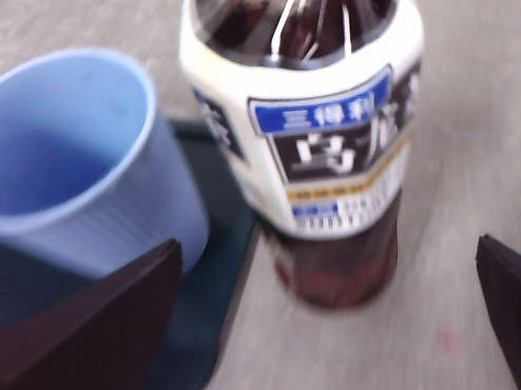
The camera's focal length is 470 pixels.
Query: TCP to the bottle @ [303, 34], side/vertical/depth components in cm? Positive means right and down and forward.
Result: (-0.6, -5.7, -0.3)
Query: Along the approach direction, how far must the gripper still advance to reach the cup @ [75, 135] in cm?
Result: 10.9
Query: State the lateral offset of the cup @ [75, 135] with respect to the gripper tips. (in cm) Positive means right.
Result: -12.1
